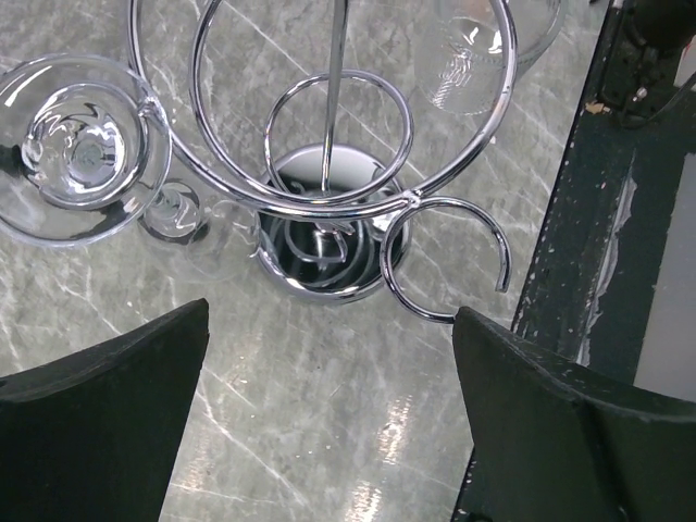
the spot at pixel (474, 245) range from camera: 39.7 cm
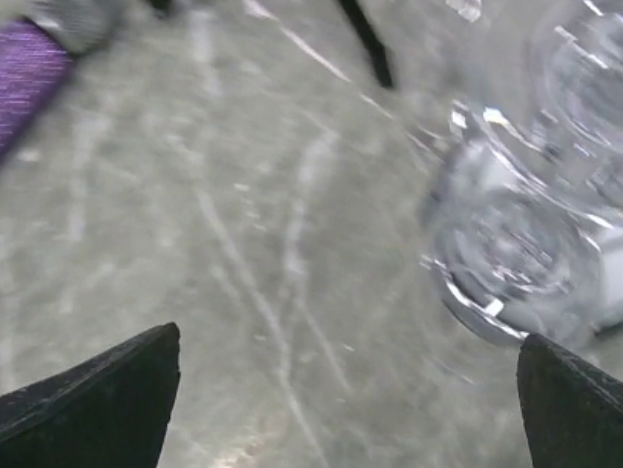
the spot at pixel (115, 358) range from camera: 12.3 cm
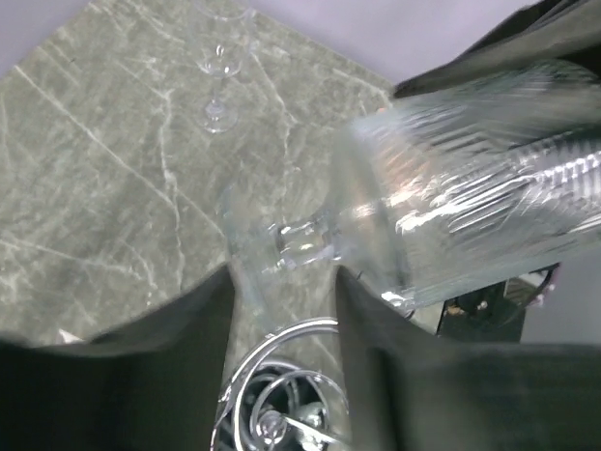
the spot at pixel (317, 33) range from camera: 70.1 cm
